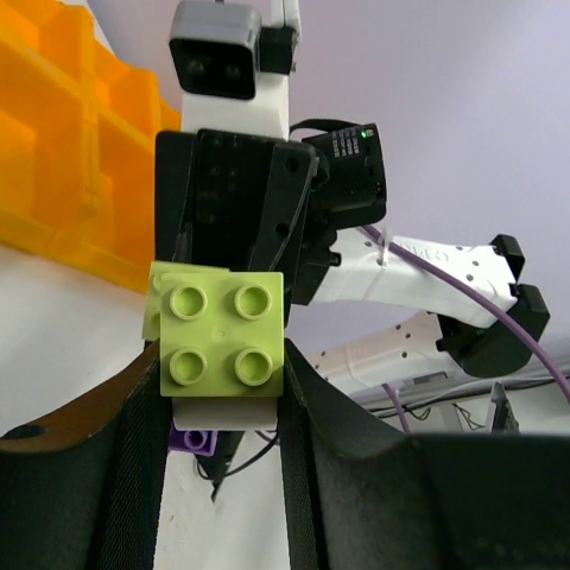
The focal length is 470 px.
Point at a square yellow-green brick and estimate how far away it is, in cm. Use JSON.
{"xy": [223, 333], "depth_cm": 11.7}
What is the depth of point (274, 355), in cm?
11.7
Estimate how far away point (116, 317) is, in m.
0.559
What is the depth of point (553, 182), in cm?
68.2
